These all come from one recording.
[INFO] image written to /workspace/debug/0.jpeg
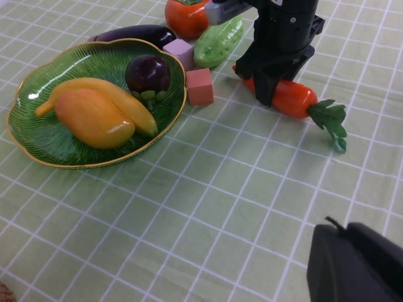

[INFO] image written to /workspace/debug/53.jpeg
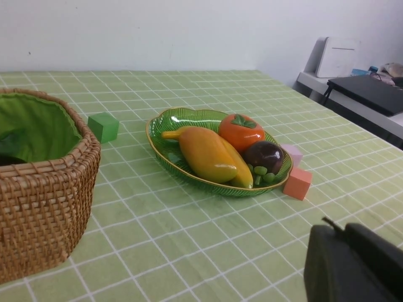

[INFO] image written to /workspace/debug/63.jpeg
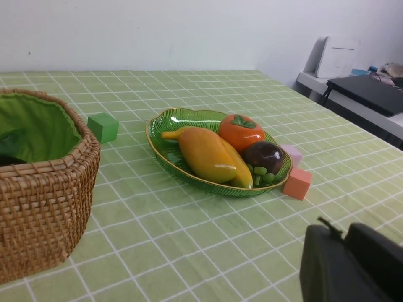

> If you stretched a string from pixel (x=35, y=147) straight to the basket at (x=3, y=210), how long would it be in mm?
130 mm
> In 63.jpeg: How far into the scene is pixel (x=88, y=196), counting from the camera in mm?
377 mm
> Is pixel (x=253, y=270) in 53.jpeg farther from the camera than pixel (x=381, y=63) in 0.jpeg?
no
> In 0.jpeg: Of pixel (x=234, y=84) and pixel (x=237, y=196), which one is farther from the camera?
pixel (x=234, y=84)
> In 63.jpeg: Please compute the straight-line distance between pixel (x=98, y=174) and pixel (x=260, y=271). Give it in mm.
248 mm
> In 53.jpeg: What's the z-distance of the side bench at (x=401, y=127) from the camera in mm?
1104 mm
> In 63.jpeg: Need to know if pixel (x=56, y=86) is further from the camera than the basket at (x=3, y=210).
yes
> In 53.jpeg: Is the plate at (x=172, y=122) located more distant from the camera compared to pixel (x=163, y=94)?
no
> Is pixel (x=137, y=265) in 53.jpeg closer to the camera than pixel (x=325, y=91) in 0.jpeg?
yes
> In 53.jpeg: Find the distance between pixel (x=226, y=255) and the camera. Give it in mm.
459 mm
